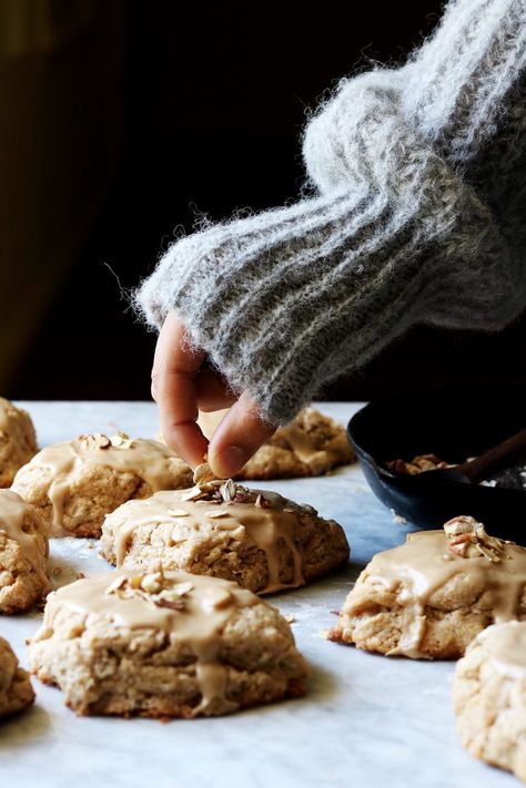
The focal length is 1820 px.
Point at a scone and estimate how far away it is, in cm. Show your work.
Location: (164, 646)
Endpoints: (33, 640), (302, 657)
Size in the image = √((302 - 33)² + (657 - 640)²) = 270 px
Physical size ≈ 9.0 cm
Distance from the camera = focal length × physical size / size in the image = 1820 × 9.0 / 270 = 60.7 cm
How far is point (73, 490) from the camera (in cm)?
76.3
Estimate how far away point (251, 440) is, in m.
0.68
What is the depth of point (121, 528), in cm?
71.2
